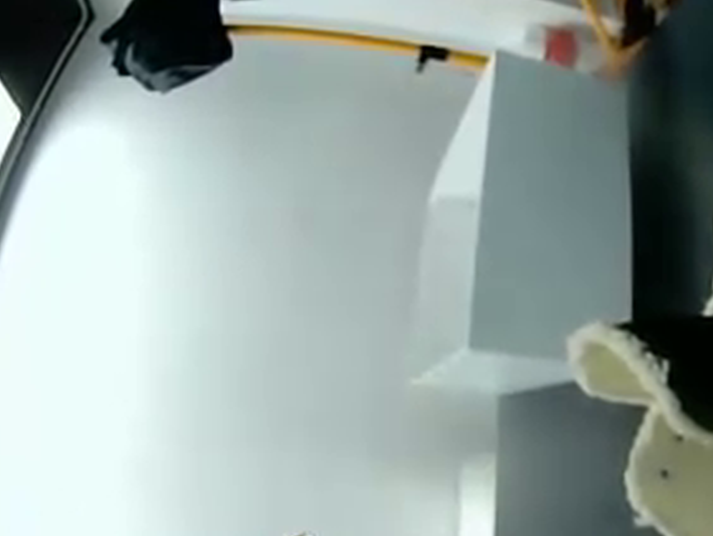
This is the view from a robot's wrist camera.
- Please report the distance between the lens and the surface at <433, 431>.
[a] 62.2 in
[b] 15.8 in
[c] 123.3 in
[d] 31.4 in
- a
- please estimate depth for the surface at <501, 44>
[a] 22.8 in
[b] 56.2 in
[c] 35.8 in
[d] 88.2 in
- d
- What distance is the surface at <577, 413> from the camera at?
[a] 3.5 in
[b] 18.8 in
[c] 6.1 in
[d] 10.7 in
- b
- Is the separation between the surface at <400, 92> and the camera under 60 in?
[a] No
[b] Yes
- a
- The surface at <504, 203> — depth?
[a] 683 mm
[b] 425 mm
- b
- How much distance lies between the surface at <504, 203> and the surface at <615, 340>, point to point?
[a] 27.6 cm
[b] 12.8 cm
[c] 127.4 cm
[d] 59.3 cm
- a
